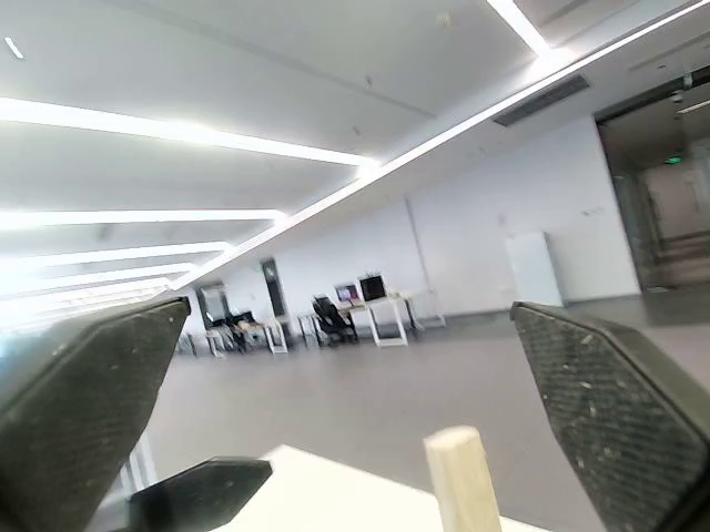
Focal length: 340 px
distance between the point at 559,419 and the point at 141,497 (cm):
19.8
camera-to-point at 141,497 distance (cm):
17.1
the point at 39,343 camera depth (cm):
5.6
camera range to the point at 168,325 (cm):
8.5
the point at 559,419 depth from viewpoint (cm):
7.5
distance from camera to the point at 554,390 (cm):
7.7
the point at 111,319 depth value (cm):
6.5
